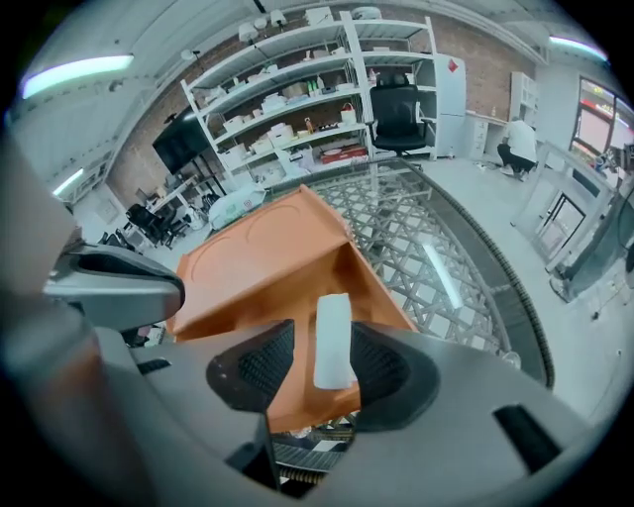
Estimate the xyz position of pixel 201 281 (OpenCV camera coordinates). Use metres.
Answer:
(-0.155, 0.043, 0.161)

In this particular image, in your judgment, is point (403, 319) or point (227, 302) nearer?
point (403, 319)

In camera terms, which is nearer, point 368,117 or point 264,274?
point 264,274

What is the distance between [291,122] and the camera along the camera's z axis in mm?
1837

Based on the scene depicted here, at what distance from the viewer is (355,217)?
11.41 inches

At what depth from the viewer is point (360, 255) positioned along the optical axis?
13.7 centimetres

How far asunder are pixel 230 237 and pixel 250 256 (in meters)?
0.073

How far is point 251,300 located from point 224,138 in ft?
7.714

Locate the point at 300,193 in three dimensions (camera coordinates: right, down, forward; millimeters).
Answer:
(-33, -89, 231)

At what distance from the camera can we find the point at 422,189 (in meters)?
0.290

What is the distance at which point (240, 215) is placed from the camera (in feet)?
1.321

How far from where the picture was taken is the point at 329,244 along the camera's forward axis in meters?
0.145

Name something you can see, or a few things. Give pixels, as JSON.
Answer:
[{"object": "small white block", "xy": [332, 341]}]

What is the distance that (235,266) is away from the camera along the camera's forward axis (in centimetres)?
16.2

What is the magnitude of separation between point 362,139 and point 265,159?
1632mm

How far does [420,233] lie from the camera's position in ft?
0.729

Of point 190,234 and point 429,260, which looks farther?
point 190,234

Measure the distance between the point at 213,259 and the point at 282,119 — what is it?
2578 mm
